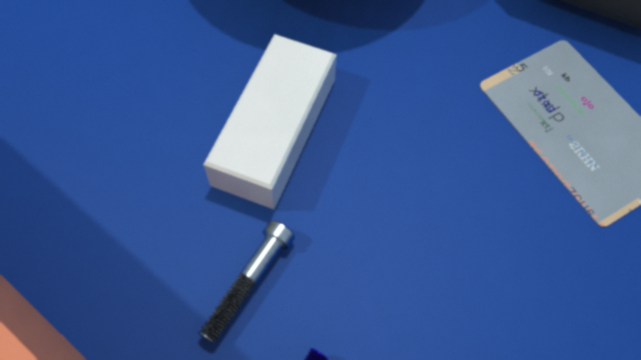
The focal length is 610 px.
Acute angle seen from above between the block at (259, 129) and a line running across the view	69°
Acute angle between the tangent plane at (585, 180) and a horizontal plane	0°
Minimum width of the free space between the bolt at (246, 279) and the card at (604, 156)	11.4 centimeters
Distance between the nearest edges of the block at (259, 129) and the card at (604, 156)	6.9 centimeters
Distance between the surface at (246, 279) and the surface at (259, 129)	6.1 centimeters
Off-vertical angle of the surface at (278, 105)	90°
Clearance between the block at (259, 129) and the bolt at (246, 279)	0.8 centimeters
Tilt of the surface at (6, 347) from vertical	90°
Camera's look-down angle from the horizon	63°
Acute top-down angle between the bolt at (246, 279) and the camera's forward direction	30°
